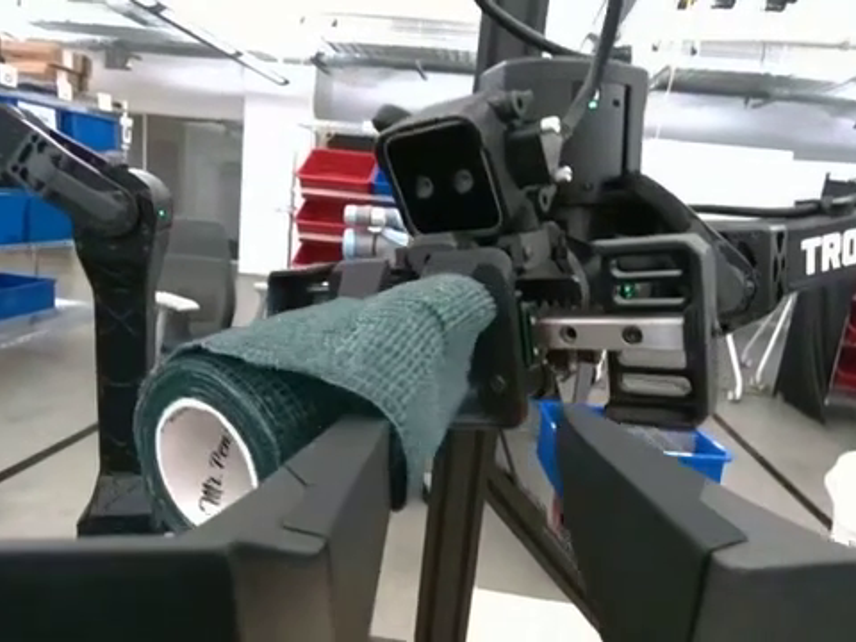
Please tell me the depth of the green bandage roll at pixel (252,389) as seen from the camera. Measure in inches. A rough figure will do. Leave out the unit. 4
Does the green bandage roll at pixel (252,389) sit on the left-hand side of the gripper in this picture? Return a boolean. True
